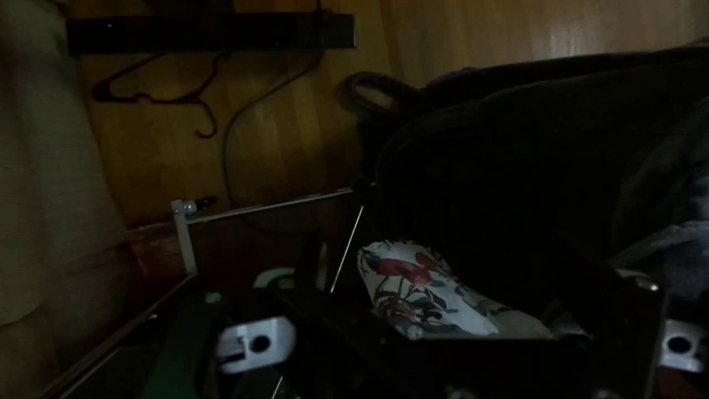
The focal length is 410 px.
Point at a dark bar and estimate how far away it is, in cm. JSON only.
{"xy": [266, 33], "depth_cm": 90.4}
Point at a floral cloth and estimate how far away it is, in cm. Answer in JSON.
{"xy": [406, 277], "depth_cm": 40.1}
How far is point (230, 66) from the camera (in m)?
1.029
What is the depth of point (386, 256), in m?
0.442
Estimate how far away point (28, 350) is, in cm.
66.6
